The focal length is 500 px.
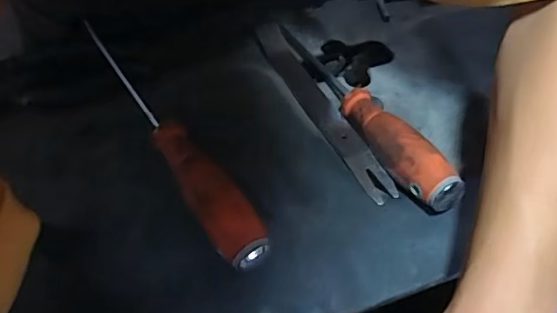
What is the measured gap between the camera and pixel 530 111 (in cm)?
24.7

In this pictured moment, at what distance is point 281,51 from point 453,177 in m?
0.201

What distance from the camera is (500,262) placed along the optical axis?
24.0 cm

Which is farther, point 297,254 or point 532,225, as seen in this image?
point 297,254

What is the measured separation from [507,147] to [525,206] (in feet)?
0.105

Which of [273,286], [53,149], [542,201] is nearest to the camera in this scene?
[542,201]

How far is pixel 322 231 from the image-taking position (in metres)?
0.322

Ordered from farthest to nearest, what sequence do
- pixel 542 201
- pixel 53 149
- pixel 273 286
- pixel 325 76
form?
pixel 325 76 > pixel 53 149 > pixel 273 286 > pixel 542 201

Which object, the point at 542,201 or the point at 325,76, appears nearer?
the point at 542,201

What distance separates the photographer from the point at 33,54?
425mm

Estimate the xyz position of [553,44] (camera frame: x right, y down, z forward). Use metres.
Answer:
(0.135, -0.055, 0.243)

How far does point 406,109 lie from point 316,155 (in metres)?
0.096

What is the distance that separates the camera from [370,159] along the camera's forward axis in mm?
352

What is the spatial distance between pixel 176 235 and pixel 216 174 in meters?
0.048

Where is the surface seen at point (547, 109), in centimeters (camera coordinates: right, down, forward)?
(13.1, -2.3, 24.2)

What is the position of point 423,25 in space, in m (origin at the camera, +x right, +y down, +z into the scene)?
(0.132, -0.120, 0.452)

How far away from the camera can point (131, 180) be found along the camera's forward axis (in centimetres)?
33.5

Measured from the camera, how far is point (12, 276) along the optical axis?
20.2cm

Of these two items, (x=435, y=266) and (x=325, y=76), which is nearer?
(x=435, y=266)

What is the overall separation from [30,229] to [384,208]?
0.212m

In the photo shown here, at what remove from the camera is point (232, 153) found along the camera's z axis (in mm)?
349

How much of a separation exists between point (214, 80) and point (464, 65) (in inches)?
8.14

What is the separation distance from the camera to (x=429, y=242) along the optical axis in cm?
31.6
